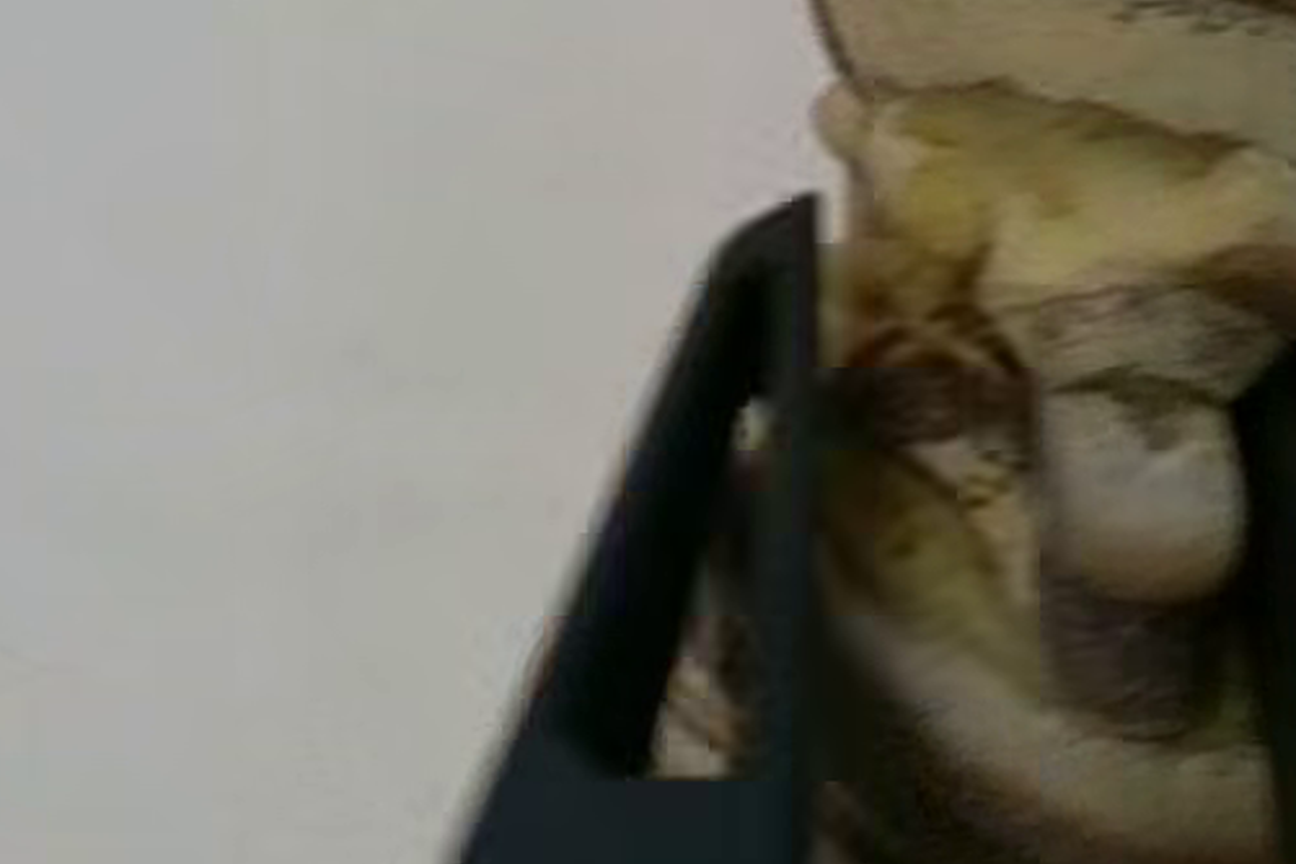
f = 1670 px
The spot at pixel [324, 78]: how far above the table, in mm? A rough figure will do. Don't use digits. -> Zero millimetres.
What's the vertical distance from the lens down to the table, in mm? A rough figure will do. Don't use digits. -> One hundred fifty-eight millimetres.
